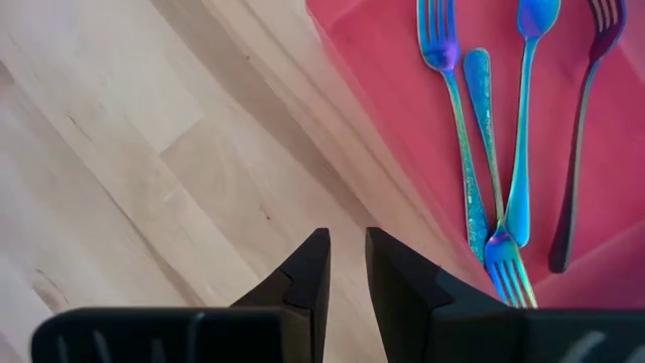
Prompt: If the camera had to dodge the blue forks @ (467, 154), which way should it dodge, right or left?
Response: Left

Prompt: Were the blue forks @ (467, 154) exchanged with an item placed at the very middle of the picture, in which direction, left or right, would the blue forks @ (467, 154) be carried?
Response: Left

